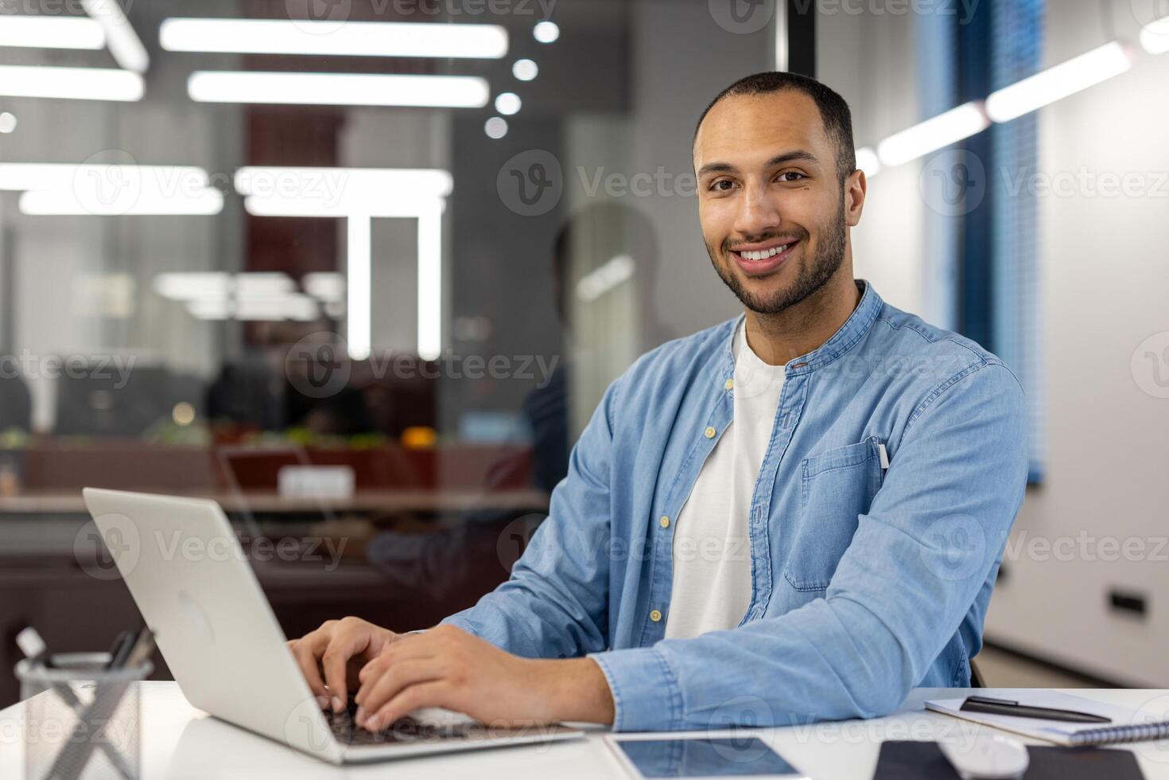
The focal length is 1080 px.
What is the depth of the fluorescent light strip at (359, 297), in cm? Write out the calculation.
Edges: (358, 215), (358, 360)
Physical span across the view ≈ 36.3 cm
Span in the image = 360 - 215 = 145 px
Depth = focal length × physical span / span in the image = 1080 × 36.3 / 145 = 270.4 cm
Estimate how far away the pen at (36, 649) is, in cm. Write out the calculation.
Edges: (22, 629), (47, 667)
Physical span across the view ≈ 3.8 cm
Span in the image = √((47 - 22)² + (667 - 629)²) = 45 px
Depth = focal length × physical span / span in the image = 1080 × 3.8 / 45 = 91.2 cm
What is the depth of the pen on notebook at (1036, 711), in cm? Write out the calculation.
Edges: (963, 702), (1110, 722)
Physical span across the view ≈ 15.7 cm
Span in the image = √((1110 - 963)² + (722 - 702)²) = 148 px
Depth = focal length × physical span / span in the image = 1080 × 15.7 / 148 = 114.6 cm
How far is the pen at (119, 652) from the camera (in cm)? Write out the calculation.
Edges: (130, 631), (111, 669)
Physical span across the view ≈ 3.6 cm
Span in the image = √((130 - 111)² + (669 - 631)²) = 42 px
Depth = focal length × physical span / span in the image = 1080 × 3.6 / 42 = 92.6 cm
